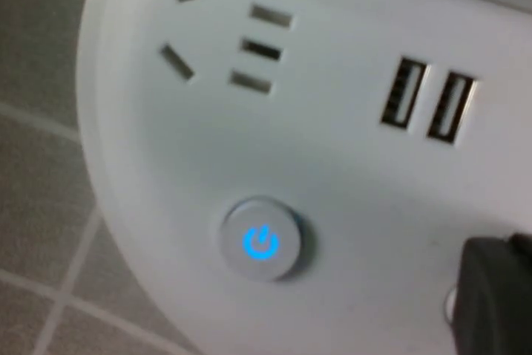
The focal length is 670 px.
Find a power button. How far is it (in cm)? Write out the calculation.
Pixel: (259, 229)
Endpoints: (261, 197), (261, 281)
Apparent span = 281 - 197 = 84 px
Physical span ≈ 1.6 cm
Distance = focal length × physical span / apparent span = 670 × 1.6 / 84 = 12.8 cm
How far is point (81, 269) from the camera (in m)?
0.164
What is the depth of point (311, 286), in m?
0.127
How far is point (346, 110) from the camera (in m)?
0.121
